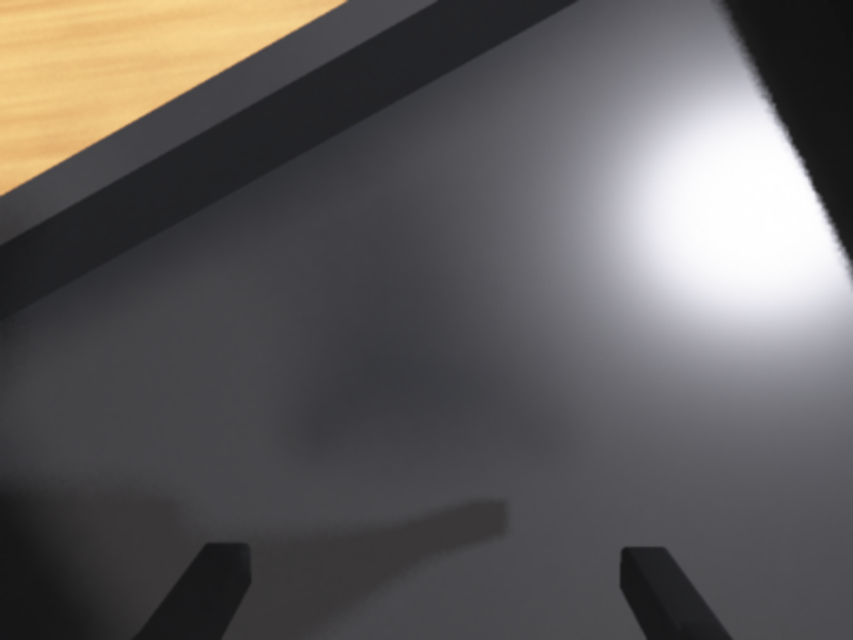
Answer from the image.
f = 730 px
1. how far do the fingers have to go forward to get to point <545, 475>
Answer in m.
0.044 meters
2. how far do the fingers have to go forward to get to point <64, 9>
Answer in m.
0.047 meters
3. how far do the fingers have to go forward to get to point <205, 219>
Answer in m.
0.044 meters
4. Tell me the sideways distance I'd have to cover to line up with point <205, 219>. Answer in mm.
54 millimeters to the left
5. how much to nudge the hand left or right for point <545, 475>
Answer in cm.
2.7 centimeters to the right
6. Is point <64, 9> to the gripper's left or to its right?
left
